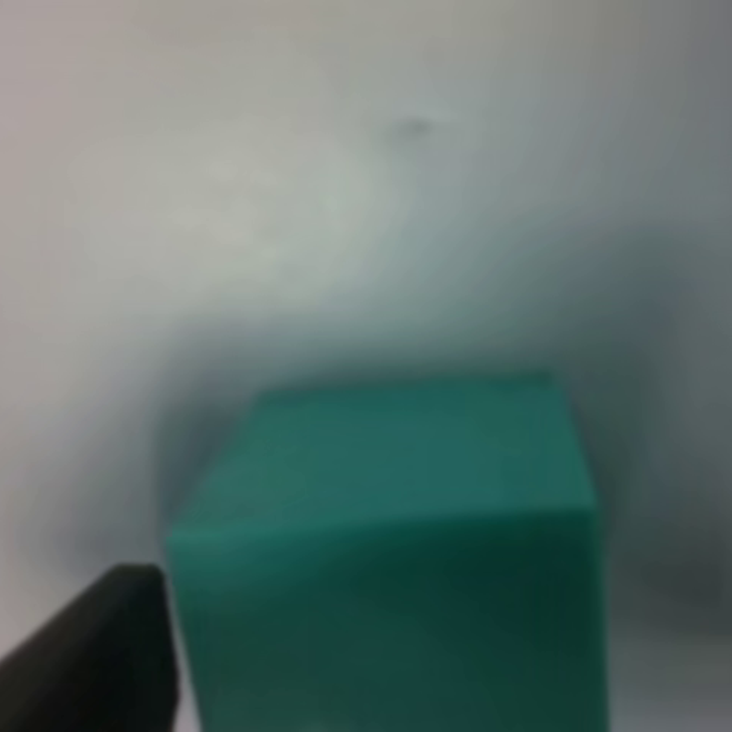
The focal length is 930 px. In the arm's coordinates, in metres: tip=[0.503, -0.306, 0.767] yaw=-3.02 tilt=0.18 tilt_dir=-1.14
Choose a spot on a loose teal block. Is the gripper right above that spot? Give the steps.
Loose teal block: at (388, 534)
Going straight down, the gripper lands at: (438, 598)
Gap right in the picture: about -0.006 m
Gap up in the picture: about 0.019 m
Picture right, in the arm's axes = (cos(yaw), sin(yaw)) = (cos(-3.02), sin(-3.02)) = (-0.993, -0.121)
Picture up, in the arm's axes = (-sin(yaw), cos(yaw)) = (0.121, -0.993)
Move = gap right * picture right + gap up * picture up = -0.006 * (-0.993, -0.121) + 0.019 * (0.121, -0.993) = (0.008, -0.018) m
New position = tip + move = (0.503, -0.306) + (0.008, -0.018) = (0.511, -0.324) m
Length of the move = sqrt(0.008^2 + (-0.018)^2) = 0.01970 m
Lined up (within 0.02 m)? 0.01970 < 0.02, so yes
